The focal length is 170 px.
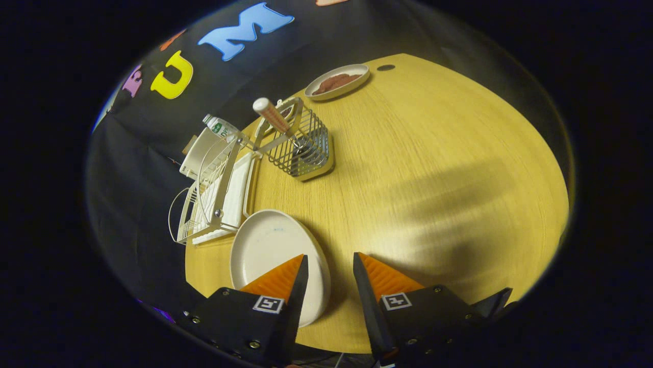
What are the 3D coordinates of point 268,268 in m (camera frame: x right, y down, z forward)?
(-0.092, 0.130, 0.209)

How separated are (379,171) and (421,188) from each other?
2.35 inches

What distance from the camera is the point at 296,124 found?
17.3cm

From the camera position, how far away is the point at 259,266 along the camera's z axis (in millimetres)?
218

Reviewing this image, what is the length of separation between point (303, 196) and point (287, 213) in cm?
4.1

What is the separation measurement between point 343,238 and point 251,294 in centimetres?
12.9

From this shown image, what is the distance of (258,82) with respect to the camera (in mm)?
512

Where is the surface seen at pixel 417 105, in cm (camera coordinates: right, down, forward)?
(14.4, -16.3, 21.8)

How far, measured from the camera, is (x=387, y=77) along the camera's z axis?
308 mm

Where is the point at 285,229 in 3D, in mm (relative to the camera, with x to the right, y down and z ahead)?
(-61, 61, 218)

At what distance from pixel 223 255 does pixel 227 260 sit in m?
0.029

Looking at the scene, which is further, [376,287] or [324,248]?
[324,248]

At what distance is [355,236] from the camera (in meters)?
0.176

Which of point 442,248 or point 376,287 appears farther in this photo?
point 442,248

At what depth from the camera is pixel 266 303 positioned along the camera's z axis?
61mm

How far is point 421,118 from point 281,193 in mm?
270

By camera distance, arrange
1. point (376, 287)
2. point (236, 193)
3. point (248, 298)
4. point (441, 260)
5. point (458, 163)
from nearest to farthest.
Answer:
point (248, 298) → point (376, 287) → point (441, 260) → point (458, 163) → point (236, 193)

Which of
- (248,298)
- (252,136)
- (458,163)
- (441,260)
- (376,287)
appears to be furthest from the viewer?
(252,136)

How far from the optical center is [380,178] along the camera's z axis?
19.6cm

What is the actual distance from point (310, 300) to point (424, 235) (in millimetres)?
145

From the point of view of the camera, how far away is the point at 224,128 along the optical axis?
43.8 cm

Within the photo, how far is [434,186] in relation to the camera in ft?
0.503

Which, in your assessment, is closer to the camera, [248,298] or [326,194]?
[248,298]
